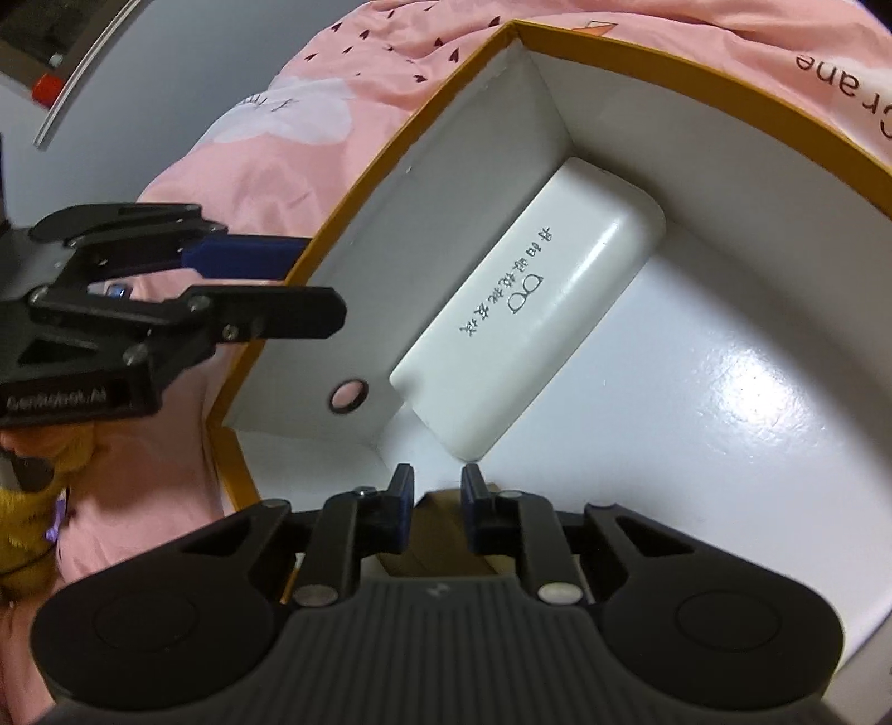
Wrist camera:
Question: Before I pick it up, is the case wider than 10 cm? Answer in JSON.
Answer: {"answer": false}

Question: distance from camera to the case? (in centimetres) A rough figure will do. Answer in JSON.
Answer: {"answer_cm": 19}

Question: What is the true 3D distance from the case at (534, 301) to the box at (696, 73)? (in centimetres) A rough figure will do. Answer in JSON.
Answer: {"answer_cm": 13}

